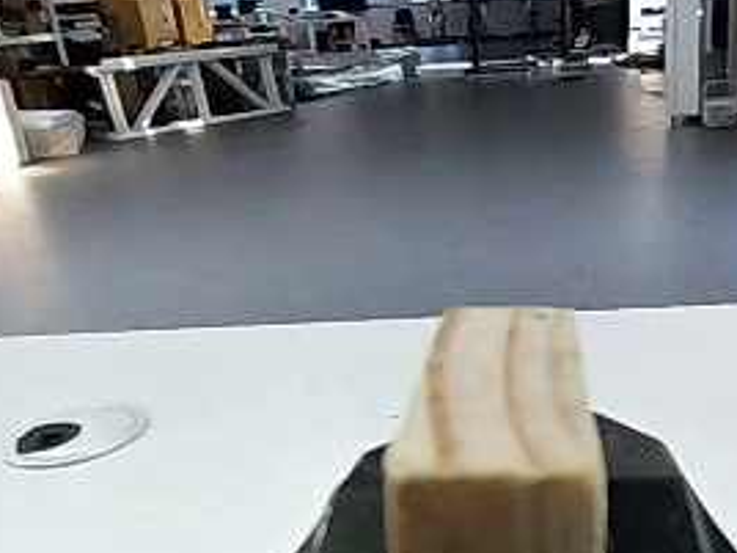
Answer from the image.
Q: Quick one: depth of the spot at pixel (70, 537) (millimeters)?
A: Roughly 312 millimetres from the viewpoint.
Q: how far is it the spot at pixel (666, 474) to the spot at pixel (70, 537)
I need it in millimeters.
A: The distance is about 286 millimetres.
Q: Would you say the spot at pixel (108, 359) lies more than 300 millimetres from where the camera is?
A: yes
